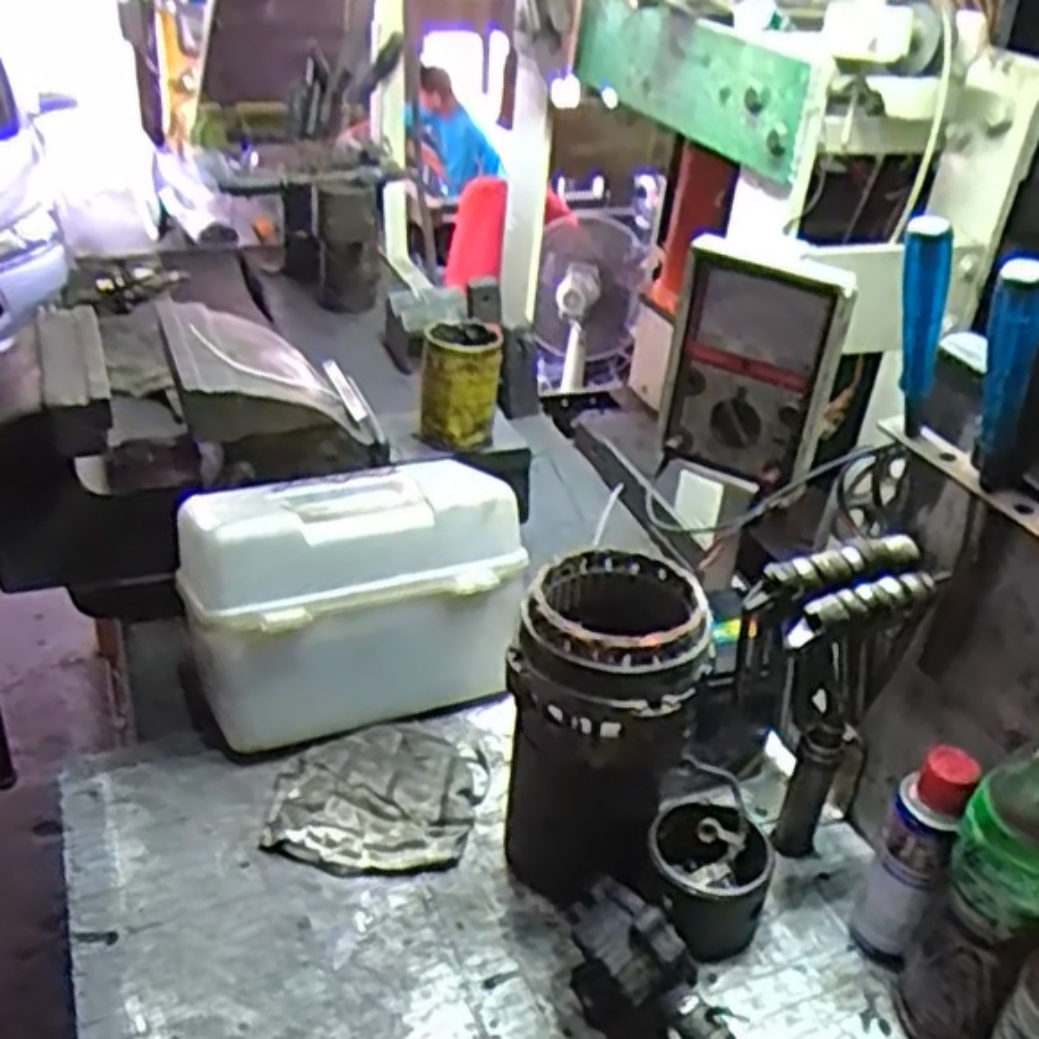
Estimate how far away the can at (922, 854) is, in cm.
72.5
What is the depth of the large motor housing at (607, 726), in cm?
76.8
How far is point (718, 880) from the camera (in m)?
0.729
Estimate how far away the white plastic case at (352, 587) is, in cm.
92.8
